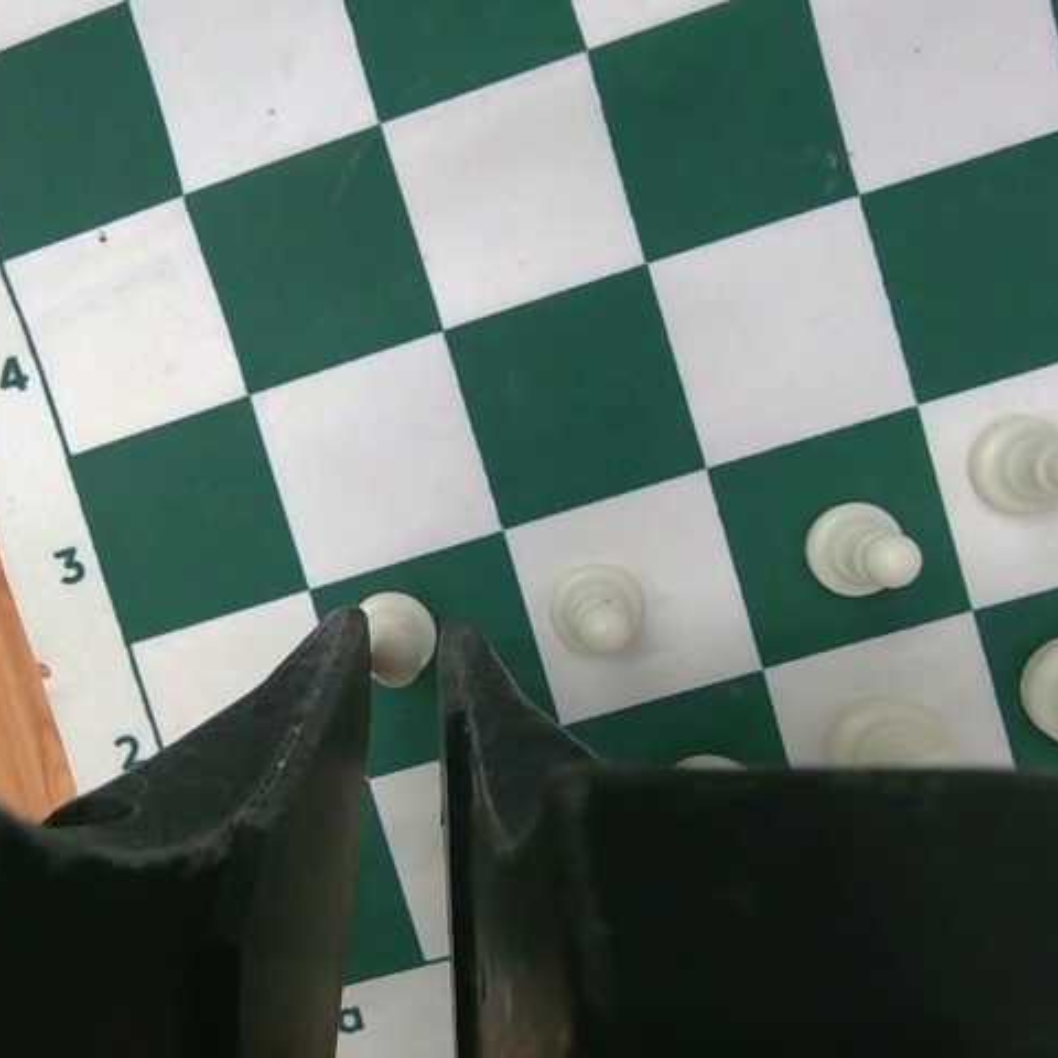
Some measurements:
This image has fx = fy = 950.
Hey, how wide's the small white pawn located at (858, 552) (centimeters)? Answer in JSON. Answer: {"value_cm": 1.7}
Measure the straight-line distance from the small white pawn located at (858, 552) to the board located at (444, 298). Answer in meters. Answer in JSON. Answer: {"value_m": 0.083}
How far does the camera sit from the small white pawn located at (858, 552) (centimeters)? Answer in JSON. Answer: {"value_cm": 15.8}
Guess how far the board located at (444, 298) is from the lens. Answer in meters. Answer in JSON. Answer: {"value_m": 0.167}
